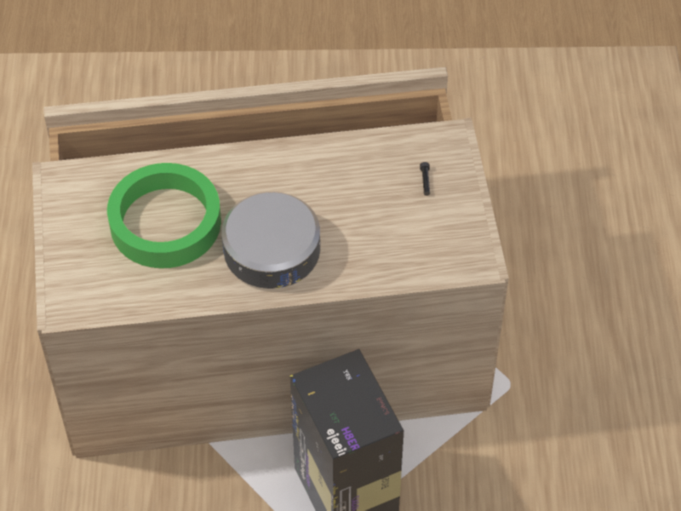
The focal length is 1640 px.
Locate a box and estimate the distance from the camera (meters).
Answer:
[346,437], 1.387 meters

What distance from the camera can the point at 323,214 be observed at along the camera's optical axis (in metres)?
1.46

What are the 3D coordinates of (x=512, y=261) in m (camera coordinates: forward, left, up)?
(1.703, -0.178, -0.007)

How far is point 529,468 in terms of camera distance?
1563 millimetres

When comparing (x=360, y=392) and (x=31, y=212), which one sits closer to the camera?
(x=360, y=392)

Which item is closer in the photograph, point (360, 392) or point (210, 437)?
point (360, 392)

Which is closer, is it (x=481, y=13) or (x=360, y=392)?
(x=360, y=392)

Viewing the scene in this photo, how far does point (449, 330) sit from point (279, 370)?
15.8cm

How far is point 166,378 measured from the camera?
1.47 metres

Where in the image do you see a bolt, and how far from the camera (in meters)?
(426, 177), 1.476 meters

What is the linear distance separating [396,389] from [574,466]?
188 millimetres

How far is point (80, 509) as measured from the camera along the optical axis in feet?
5.05

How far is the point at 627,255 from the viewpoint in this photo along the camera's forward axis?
170.7 centimetres

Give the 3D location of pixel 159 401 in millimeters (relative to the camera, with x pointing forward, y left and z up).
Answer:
(1505, 166, -134)

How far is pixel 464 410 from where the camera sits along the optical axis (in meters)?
1.59

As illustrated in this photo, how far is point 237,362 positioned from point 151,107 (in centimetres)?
26.5

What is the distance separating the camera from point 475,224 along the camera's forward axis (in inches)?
57.29

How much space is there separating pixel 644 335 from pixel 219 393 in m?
0.44

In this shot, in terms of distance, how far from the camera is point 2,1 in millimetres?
3215
